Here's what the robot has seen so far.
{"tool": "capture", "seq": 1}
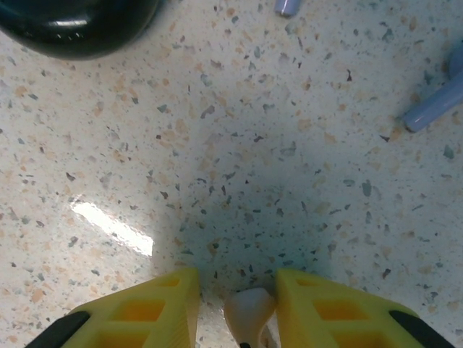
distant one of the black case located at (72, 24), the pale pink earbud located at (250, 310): the pale pink earbud
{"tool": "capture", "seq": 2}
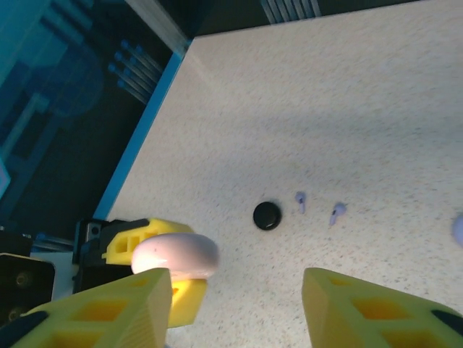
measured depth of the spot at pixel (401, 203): 385 millimeters
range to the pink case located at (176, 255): 143 millimeters
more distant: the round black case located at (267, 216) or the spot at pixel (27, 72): the spot at pixel (27, 72)
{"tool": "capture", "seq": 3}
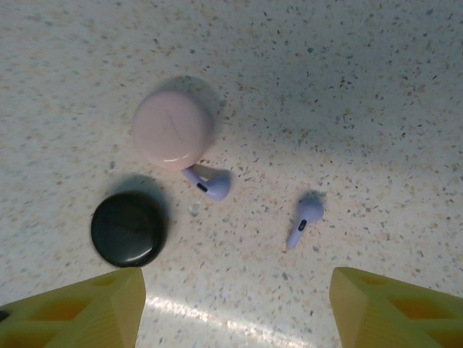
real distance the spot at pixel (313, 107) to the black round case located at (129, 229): 136 millimeters
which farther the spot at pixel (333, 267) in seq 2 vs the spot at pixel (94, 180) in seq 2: the spot at pixel (94, 180) in seq 2
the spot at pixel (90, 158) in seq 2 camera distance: 727 millimeters
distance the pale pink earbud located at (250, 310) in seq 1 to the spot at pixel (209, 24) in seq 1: 86 millimeters
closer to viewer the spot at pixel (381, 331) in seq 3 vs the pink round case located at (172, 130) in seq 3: the spot at pixel (381, 331) in seq 3
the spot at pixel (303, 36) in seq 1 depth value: 81 millimeters
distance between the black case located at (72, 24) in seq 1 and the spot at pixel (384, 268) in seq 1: 113 millimeters
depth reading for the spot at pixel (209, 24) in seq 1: 82 millimeters
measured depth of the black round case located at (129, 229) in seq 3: 172 millimeters
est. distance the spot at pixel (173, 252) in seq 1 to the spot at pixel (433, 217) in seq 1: 84 millimeters
